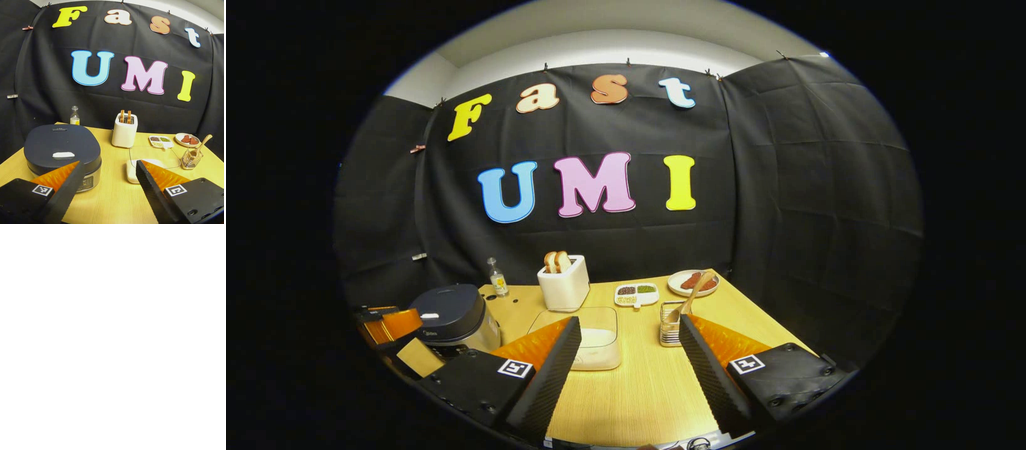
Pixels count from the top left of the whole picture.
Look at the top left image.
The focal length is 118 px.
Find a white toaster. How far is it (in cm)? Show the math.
Position in the image: (125, 132)
Edges: (113, 128), (136, 132)
Size in the image = √((136 - 113)² + (132 - 128)²) = 23 px
Physical size ≈ 12.0 cm
Depth = focal length · physical size / size in the image = 118 · 12.0 / 23 = 61.6 cm
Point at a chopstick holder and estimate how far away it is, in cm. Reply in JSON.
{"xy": [192, 159], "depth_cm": 40.3}
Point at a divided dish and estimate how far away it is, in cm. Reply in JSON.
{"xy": [161, 141], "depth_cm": 69.8}
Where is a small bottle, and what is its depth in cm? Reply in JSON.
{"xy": [74, 116], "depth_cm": 73.7}
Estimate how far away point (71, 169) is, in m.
0.113
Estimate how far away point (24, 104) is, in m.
0.827
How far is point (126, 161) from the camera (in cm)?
50.6
